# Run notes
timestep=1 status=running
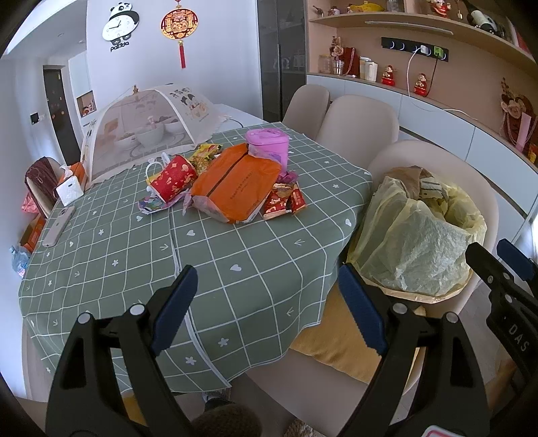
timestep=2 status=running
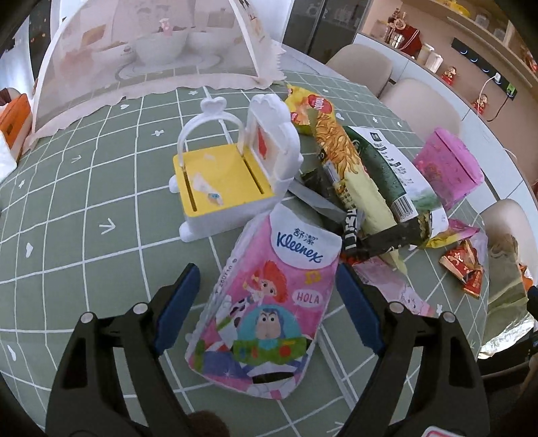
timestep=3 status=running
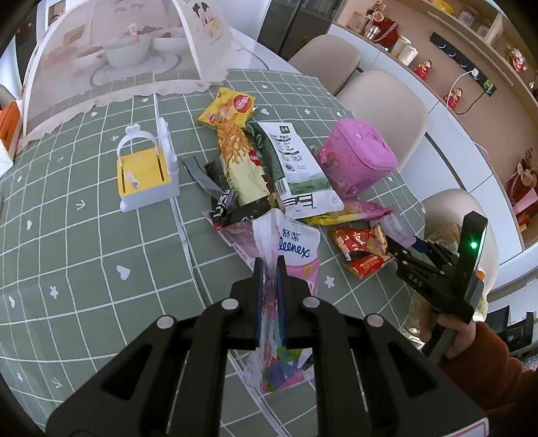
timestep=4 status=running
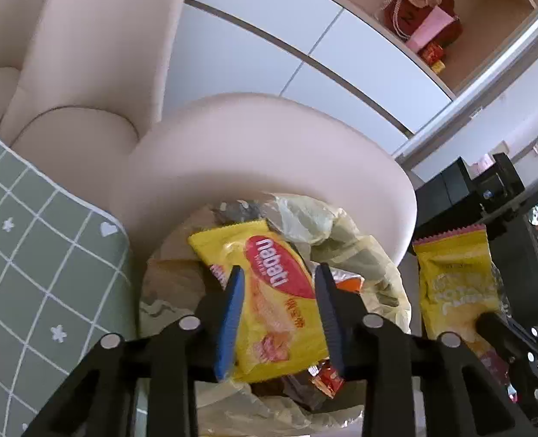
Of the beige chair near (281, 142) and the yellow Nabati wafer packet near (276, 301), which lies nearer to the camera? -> The yellow Nabati wafer packet
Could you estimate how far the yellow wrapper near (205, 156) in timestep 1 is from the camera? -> 478 mm
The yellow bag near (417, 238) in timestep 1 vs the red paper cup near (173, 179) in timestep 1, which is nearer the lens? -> The yellow bag
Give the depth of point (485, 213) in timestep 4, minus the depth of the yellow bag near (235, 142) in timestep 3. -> 1051 mm
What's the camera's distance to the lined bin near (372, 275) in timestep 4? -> 268 mm
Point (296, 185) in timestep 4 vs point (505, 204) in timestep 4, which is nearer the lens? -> Point (296, 185) in timestep 4
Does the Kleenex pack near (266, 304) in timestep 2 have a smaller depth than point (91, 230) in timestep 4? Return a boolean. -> True
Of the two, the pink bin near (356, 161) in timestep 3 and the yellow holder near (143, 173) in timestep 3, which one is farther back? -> The pink bin
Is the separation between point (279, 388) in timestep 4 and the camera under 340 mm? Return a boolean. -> True
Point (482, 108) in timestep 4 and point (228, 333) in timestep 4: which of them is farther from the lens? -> Point (482, 108) in timestep 4
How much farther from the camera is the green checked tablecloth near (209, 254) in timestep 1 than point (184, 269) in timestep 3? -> 102 mm
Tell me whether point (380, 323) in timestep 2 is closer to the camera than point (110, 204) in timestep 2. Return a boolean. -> True
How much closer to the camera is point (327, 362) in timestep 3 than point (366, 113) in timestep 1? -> 775 mm
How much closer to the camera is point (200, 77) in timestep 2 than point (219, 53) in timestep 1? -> 1337 mm
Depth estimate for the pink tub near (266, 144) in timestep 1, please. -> 379 mm
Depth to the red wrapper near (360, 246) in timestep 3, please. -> 235 mm
